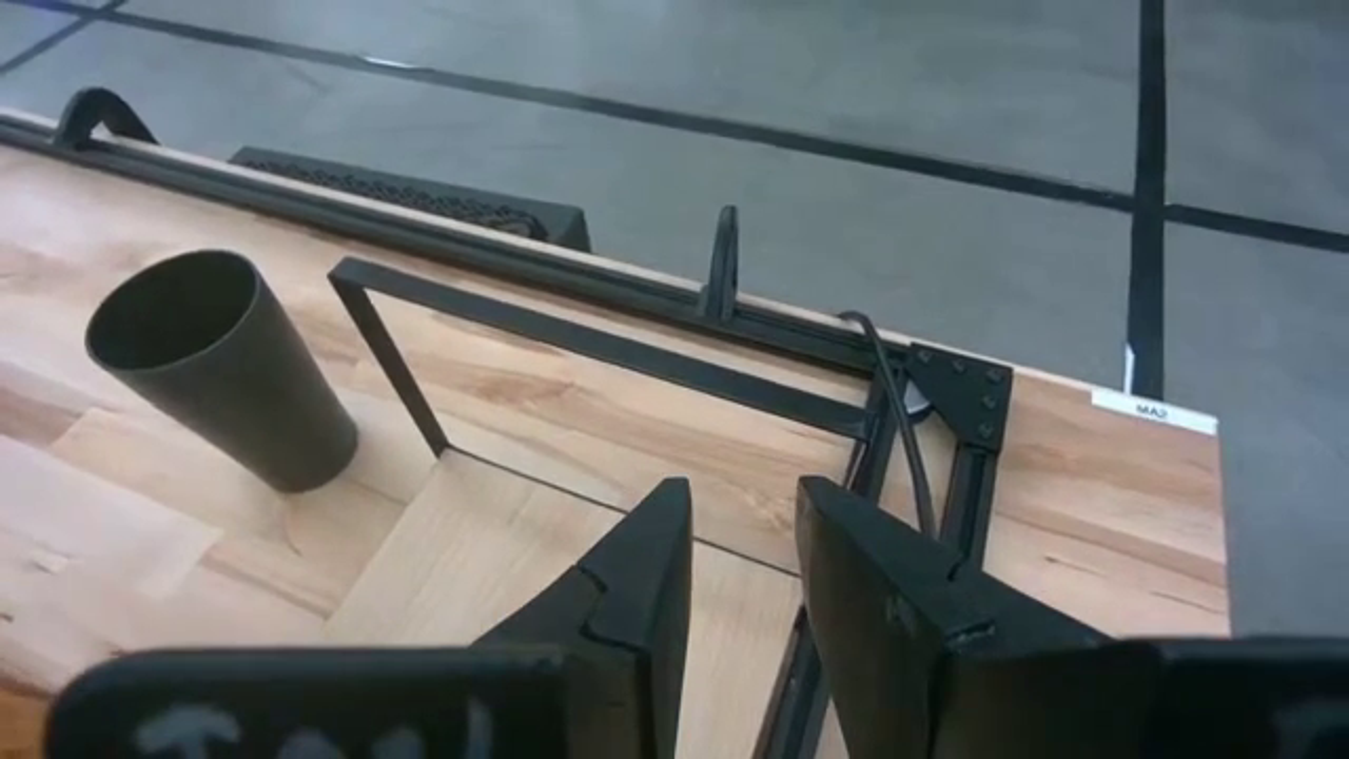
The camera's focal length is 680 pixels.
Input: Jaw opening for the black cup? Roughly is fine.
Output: approximately 7 centimetres
